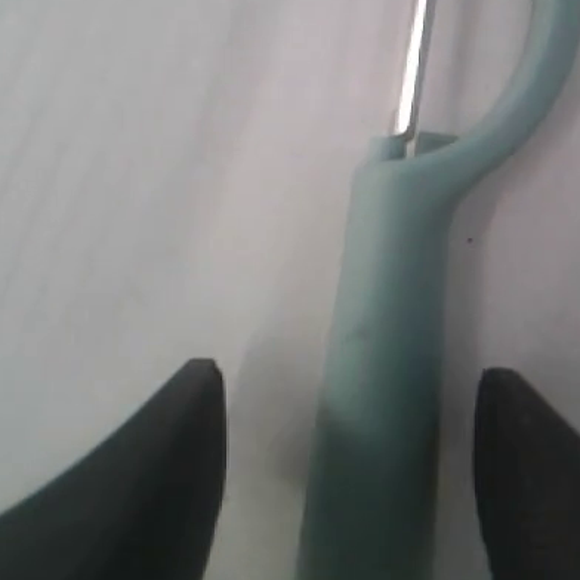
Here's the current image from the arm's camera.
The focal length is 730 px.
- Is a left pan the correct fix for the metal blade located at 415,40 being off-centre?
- no
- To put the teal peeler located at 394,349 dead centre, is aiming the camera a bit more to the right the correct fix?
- yes
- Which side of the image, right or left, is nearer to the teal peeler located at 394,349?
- right
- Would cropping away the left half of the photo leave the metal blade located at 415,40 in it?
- yes
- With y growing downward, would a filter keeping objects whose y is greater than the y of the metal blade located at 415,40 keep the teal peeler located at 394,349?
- yes
